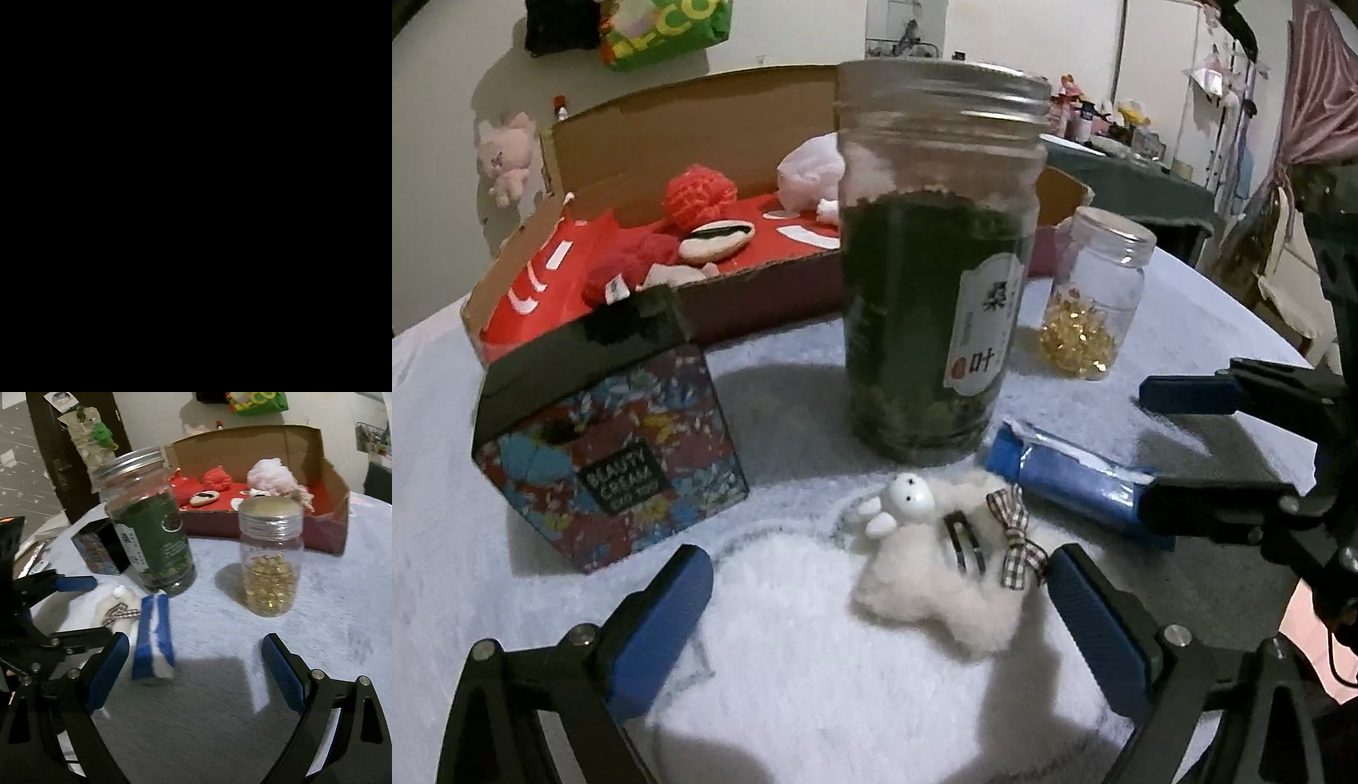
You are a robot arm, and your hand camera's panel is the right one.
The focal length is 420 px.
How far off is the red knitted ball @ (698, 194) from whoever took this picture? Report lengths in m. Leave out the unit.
0.275
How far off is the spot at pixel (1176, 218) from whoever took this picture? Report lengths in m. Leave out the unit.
1.111
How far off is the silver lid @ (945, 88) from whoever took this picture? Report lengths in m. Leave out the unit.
0.069
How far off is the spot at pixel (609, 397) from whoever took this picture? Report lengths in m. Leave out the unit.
0.083
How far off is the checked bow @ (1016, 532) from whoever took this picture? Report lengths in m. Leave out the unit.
0.110
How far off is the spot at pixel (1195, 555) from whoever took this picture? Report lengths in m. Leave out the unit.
0.114
